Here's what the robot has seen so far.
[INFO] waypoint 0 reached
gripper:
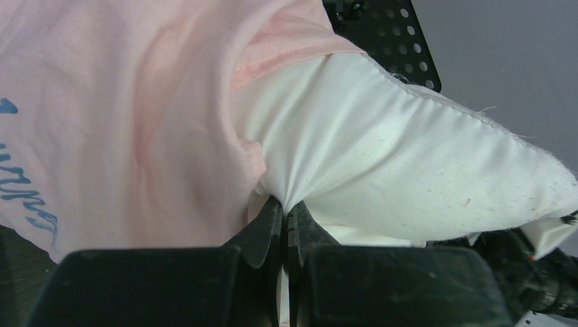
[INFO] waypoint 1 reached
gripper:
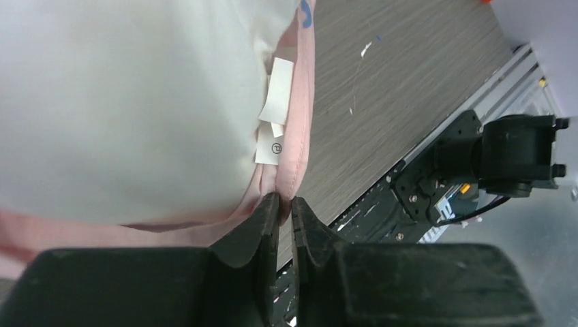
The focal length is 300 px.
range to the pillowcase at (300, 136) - 14 cm
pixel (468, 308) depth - 3 cm
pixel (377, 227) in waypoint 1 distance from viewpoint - 39 cm
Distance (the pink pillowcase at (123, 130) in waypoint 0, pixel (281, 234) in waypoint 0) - 12 cm
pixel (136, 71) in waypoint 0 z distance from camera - 16 cm
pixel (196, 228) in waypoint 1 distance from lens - 17 cm
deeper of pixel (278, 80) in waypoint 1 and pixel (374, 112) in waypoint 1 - Pixel (374, 112) in waypoint 1
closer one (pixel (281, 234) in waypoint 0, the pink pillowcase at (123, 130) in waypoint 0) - Pixel (281, 234) in waypoint 0
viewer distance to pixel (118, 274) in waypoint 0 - 3 cm
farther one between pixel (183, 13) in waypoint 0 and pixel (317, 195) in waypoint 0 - Pixel (183, 13) in waypoint 0
